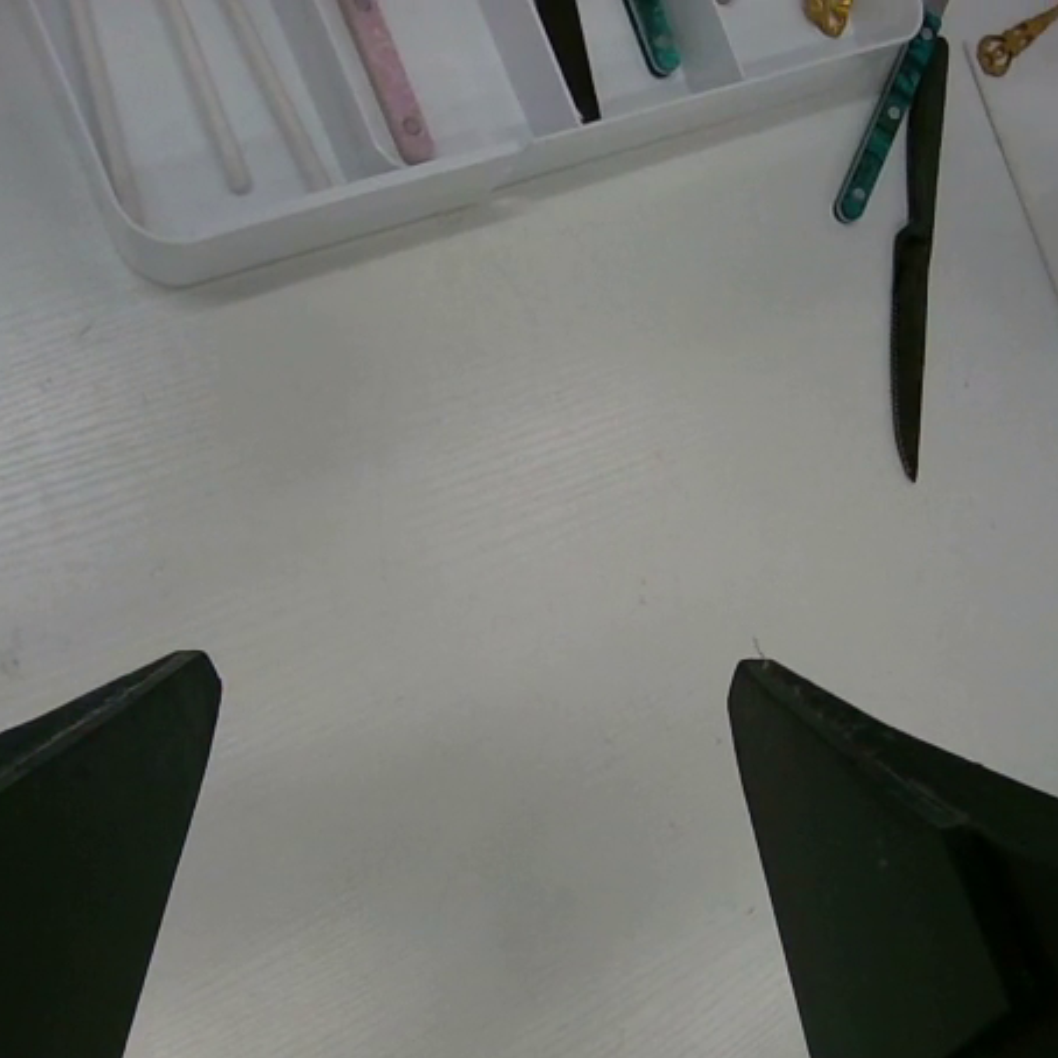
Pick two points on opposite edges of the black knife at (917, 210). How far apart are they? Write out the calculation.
Real size ≈ 18.9 cm
Opposite edges: (899, 452), (928, 64)
Apparent size = √((928 - 899)² + (452 - 64)²) = 389 px
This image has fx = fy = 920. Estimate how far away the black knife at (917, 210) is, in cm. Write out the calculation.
Distance from the camera = focal length × real size / apparent size = 920 × 18.9 / 389 = 44.7 cm
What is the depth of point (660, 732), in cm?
37.0
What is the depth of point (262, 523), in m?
0.320
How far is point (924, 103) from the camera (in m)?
0.428
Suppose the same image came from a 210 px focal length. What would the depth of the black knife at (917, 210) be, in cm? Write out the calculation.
Distance from the camera = focal length × real size / apparent size = 210 × 18.9 / 389 = 10.2 cm
